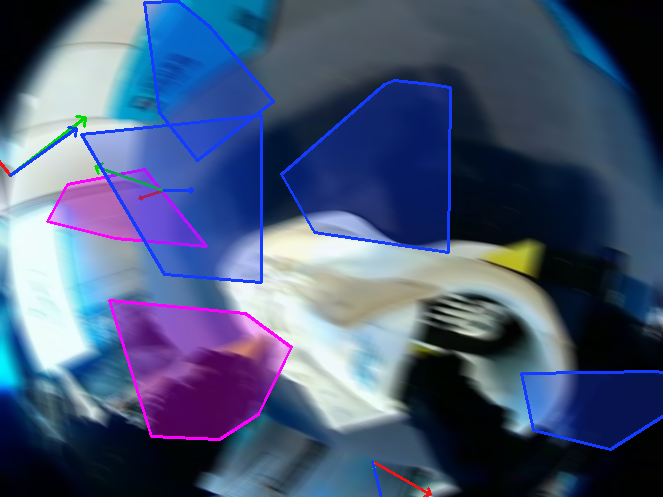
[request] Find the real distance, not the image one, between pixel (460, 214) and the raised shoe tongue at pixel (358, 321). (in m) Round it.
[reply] 0.13 m
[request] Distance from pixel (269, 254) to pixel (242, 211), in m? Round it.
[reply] 0.11 m
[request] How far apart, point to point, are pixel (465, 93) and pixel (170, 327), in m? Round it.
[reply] 0.78 m
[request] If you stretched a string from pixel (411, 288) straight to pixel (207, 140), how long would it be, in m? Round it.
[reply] 0.32 m
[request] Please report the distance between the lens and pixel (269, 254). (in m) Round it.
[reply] 0.17 m
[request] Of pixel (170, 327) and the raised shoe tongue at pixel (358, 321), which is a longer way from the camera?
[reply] pixel (170, 327)
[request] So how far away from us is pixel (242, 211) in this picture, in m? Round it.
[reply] 0.25 m
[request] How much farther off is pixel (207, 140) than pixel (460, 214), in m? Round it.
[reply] 0.10 m
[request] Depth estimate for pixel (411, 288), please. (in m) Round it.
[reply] 0.08 m
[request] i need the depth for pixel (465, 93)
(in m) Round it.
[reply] 0.12 m
